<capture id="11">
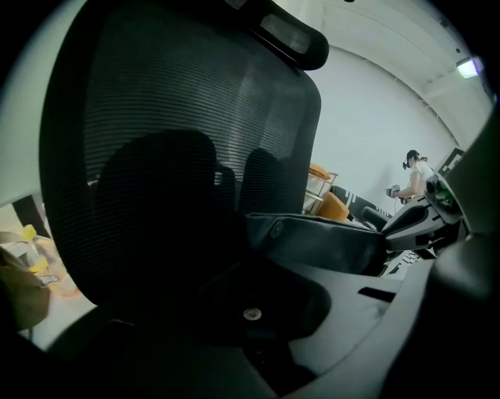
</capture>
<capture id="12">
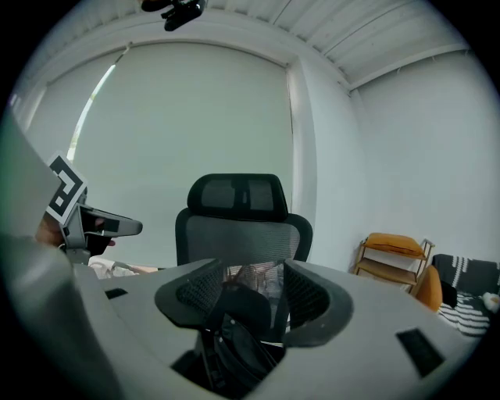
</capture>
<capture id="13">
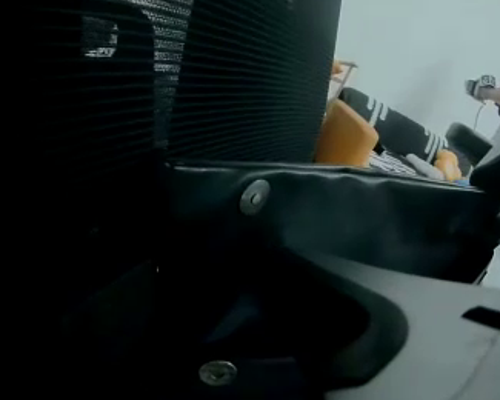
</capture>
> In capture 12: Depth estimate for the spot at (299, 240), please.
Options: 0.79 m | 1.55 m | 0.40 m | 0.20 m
0.40 m
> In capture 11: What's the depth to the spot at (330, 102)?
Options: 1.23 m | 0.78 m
1.23 m
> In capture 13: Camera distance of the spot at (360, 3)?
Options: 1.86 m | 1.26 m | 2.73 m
1.26 m
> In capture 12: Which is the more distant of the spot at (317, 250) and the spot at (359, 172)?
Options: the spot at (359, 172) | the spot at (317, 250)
the spot at (359, 172)
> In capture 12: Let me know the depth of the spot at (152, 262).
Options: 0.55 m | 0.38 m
0.55 m
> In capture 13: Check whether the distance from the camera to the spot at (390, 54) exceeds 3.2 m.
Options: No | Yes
No
